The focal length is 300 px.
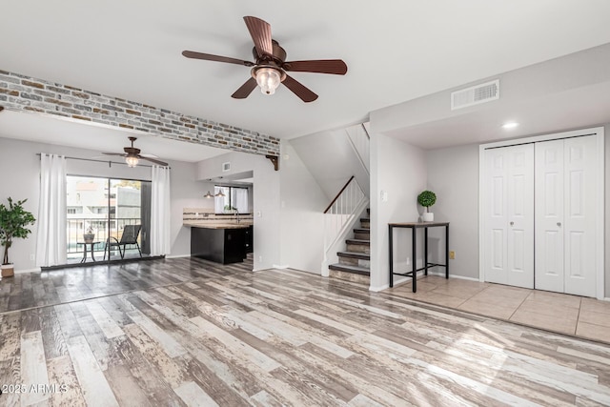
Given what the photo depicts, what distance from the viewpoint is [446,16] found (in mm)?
2232

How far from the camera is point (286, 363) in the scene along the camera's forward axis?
7.52ft

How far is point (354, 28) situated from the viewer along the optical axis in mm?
2379

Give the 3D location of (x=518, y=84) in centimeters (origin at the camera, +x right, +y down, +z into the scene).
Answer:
(216, -121, 304)

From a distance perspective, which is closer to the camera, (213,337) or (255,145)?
(213,337)

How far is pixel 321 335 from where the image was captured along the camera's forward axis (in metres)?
2.81

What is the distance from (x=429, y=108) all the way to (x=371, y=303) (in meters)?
2.52

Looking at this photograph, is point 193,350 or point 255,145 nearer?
point 193,350

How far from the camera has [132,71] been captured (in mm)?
3096

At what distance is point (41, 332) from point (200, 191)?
5811 millimetres

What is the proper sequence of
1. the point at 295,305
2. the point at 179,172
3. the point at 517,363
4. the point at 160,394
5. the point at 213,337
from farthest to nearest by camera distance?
1. the point at 179,172
2. the point at 295,305
3. the point at 213,337
4. the point at 517,363
5. the point at 160,394

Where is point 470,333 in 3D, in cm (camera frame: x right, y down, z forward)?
(157, 123, 284)

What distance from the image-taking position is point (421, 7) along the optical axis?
2.13 meters

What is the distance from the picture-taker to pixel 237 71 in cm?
310

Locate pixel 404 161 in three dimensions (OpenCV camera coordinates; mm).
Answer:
(1599, -673, 4805)

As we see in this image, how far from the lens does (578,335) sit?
275 cm

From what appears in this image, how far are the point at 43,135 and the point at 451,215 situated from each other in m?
7.59

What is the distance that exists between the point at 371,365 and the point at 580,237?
3.71 metres

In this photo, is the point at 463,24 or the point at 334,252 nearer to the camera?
the point at 463,24

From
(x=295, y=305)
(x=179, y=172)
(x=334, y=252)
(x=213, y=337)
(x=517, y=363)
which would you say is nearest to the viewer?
(x=517, y=363)

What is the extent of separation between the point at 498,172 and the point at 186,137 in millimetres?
4851

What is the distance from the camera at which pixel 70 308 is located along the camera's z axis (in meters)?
3.65

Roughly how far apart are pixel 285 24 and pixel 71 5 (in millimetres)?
1505
